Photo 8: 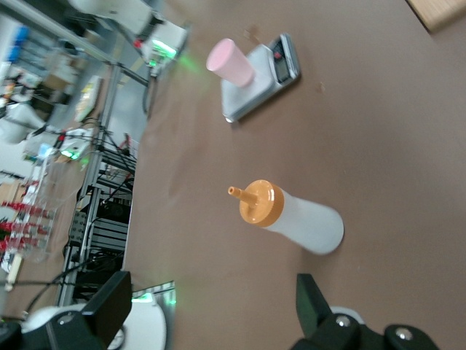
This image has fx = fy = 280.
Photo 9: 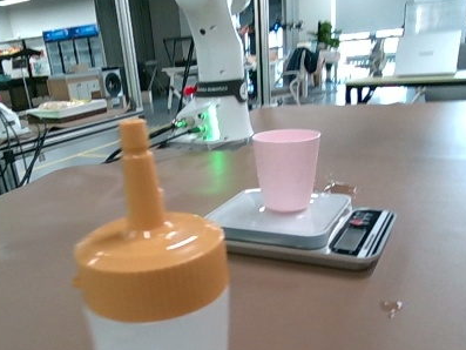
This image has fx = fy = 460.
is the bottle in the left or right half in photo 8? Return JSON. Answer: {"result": "right"}
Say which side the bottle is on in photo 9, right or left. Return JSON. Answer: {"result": "left"}
